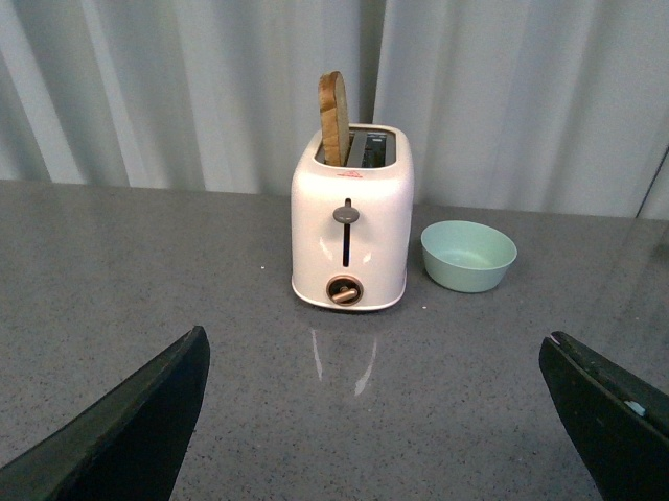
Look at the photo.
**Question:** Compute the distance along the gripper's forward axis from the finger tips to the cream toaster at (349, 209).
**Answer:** About 0.28 m

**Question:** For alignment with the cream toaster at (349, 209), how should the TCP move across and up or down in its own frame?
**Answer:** Right: 0.01 m, down: 0.08 m

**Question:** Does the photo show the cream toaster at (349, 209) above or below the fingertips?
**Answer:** Above

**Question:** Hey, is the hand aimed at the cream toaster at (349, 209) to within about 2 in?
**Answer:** No

